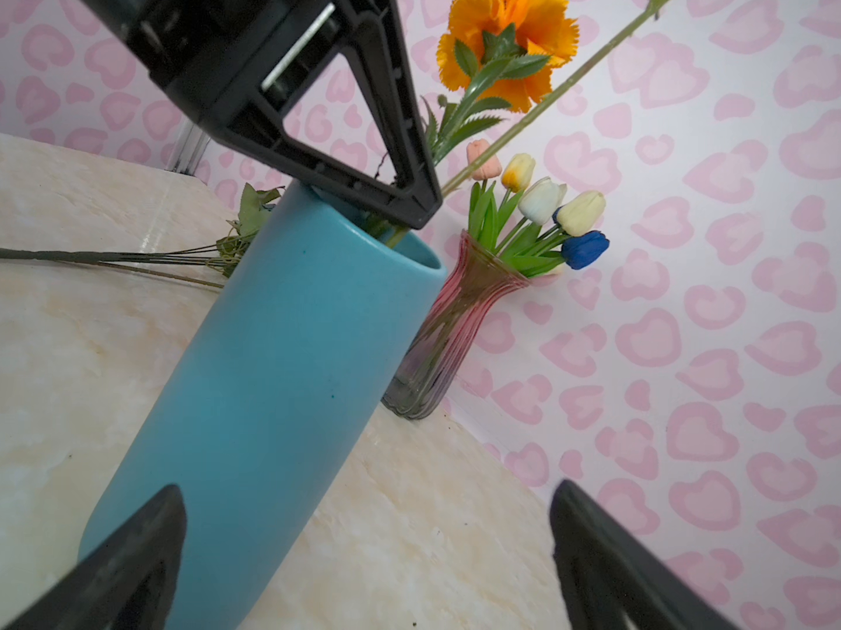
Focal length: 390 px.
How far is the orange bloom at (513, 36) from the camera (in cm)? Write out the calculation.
Physical size ≈ 7.4 cm
Endpoints: (449, 16), (572, 56)
Size in pixels = √((572 − 449)² + (56 − 16)²) = 129 px
Depth = focal length × physical size / size in pixels = 390 × 7.4 / 129 = 22.4 cm
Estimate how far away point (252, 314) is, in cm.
14.0
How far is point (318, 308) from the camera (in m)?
0.134
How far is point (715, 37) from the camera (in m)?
0.469
